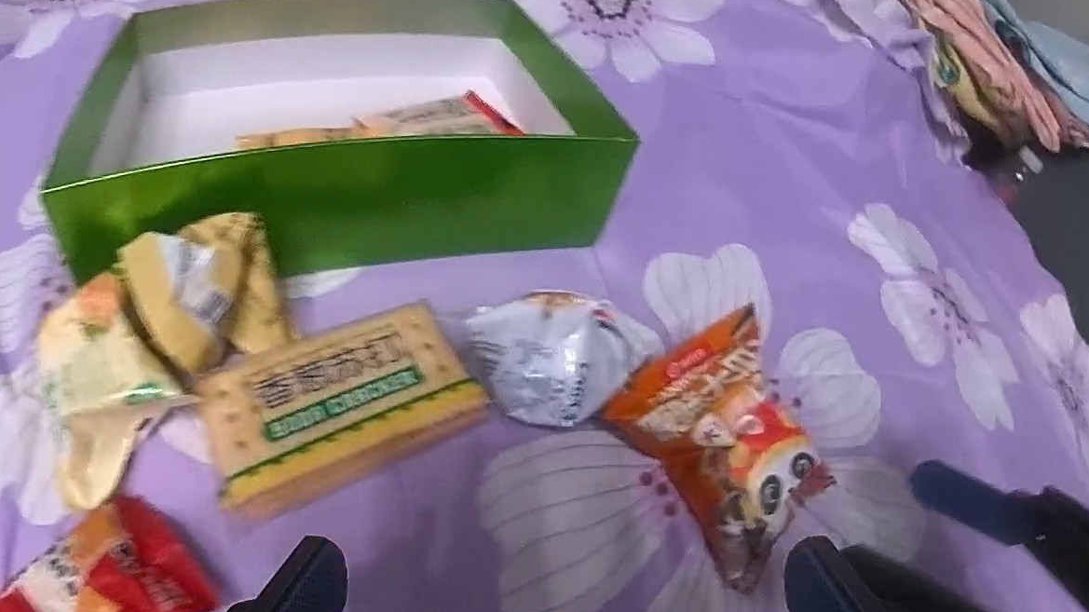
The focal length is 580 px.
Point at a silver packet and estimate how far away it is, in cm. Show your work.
Location: (550, 359)
Edges: (488, 392), (612, 306)
Size in the image = sqrt((612 - 488)**2 + (392 - 306)**2) = 151 px
Real size ~ 5.5 cm
Distance from the camera = focal length * real size / size in the image = 580 * 5.5 / 151 = 21.1 cm
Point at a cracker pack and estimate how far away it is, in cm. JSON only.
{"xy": [340, 396], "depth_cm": 19.2}
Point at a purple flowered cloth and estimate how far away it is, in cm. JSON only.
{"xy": [758, 191], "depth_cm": 40.4}
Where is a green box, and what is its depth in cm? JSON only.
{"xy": [349, 200], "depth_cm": 21.8}
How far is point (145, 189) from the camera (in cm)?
16.4
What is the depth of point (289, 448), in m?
0.18
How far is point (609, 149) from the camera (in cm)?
25.3
